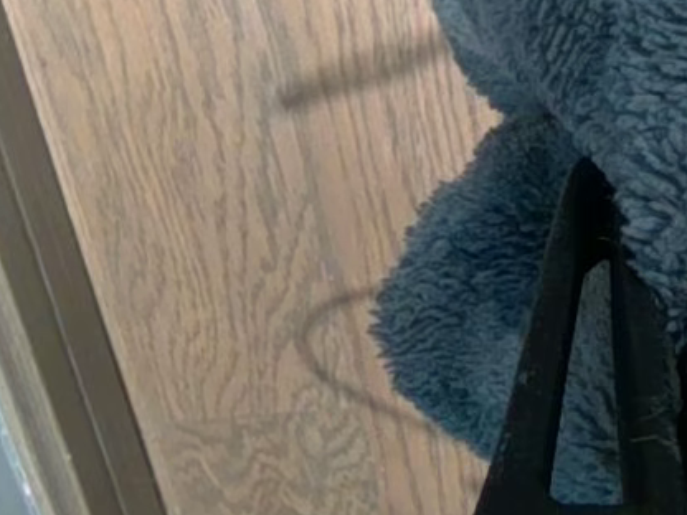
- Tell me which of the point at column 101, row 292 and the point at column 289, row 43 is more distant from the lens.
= point at column 101, row 292
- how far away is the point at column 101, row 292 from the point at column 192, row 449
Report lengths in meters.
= 0.100
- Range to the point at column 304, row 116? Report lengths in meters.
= 0.518
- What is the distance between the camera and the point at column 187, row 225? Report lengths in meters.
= 0.556
